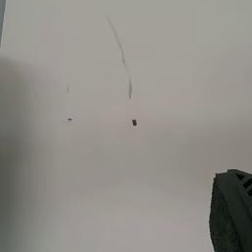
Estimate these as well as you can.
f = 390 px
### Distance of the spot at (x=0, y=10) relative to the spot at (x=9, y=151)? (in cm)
Best guess: 25.6 centimeters.

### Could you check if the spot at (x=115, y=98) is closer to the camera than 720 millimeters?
yes

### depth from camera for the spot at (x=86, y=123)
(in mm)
Estimated at 346 millimeters.

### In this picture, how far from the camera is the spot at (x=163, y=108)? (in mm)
354 millimeters or so.

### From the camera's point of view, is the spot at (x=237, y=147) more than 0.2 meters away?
yes

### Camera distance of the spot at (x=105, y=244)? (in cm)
It's roughly 29.4 centimeters from the lens.

